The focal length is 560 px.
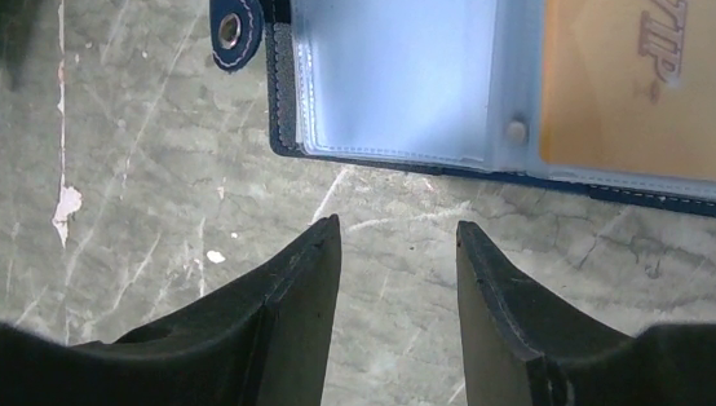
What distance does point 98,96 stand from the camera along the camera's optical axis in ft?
0.770

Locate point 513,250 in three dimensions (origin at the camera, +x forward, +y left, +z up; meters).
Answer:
(0.173, -0.049, -0.015)

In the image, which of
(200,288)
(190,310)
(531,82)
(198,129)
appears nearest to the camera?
(190,310)

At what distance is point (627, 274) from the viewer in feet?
0.521

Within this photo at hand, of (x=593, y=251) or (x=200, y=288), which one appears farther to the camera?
(x=200, y=288)

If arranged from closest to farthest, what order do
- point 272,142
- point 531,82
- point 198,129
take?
point 531,82
point 272,142
point 198,129

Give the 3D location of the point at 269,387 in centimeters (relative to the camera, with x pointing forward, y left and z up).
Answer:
(8.4, 1.2, -2.6)

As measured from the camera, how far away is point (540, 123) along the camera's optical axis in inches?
5.67

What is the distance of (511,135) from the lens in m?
0.150

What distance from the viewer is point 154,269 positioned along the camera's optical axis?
0.829 feet

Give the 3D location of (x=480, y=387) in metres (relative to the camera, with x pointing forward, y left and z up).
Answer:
(0.091, -0.020, -0.030)

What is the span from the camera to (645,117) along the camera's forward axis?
13.0cm

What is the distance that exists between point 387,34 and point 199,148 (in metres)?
0.097

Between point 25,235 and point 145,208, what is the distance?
0.086 meters

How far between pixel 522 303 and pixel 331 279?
0.059 m

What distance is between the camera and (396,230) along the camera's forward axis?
19.0cm

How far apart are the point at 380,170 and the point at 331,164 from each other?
0.018 metres

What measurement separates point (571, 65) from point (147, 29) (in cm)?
15.5

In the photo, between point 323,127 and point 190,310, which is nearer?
point 190,310

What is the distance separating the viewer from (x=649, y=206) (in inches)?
5.88

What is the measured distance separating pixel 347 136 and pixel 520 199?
0.184 feet

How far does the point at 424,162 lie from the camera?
6.54 inches

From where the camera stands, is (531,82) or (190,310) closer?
(190,310)
